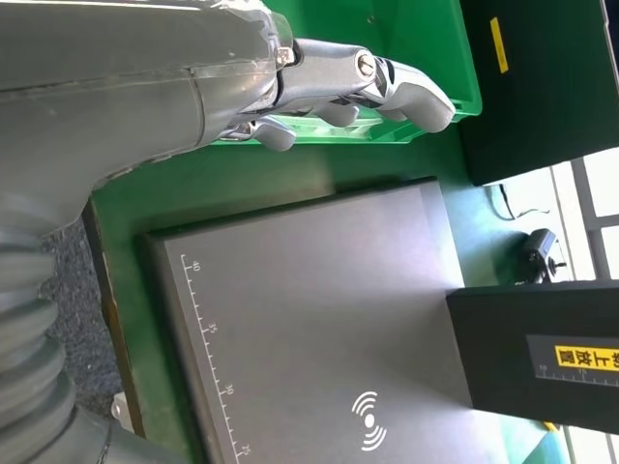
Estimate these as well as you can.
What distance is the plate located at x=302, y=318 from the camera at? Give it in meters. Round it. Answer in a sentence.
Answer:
The plate located at x=302, y=318 has a depth from the camera of 0.33 m.
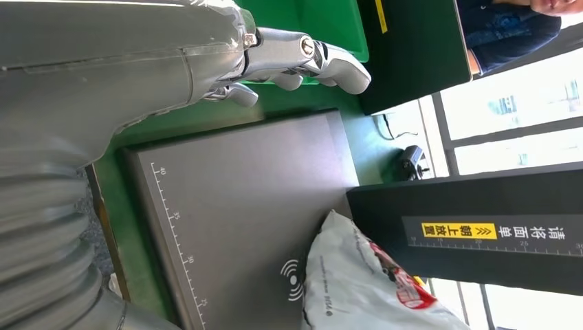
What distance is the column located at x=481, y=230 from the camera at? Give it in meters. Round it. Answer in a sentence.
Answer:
The column located at x=481, y=230 has a depth from the camera of 0.35 m.
